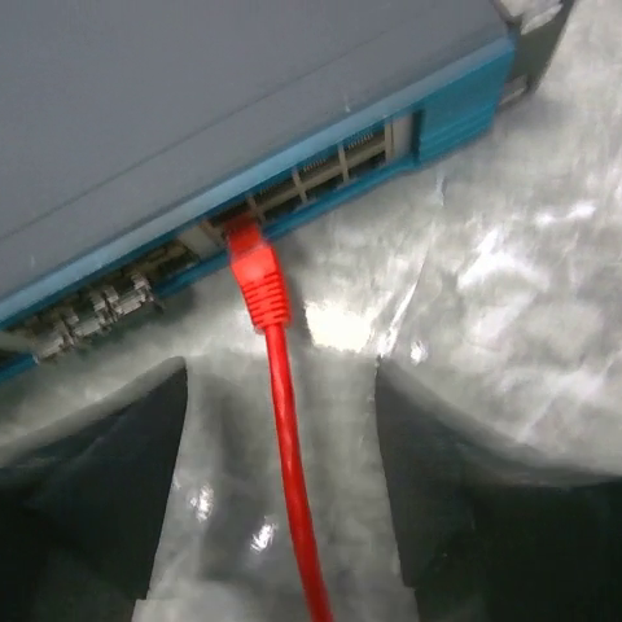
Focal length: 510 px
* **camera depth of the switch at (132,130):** 136 millimeters
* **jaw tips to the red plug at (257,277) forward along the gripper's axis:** 17 millimeters
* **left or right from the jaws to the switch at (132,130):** left
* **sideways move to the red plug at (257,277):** left 6 millimeters
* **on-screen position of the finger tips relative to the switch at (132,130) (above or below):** below
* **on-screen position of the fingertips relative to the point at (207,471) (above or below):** above
